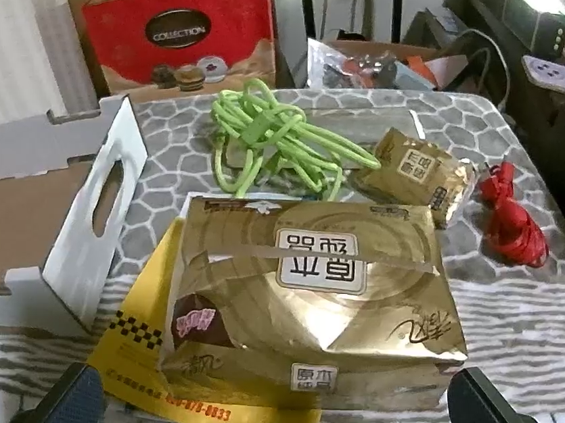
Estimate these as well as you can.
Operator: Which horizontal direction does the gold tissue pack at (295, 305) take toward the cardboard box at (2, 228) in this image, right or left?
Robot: left
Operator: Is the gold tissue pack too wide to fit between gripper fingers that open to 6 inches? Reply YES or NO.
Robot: NO
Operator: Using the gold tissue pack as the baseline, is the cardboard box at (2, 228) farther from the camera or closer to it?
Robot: farther
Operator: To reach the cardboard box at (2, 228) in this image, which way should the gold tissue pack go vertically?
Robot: up
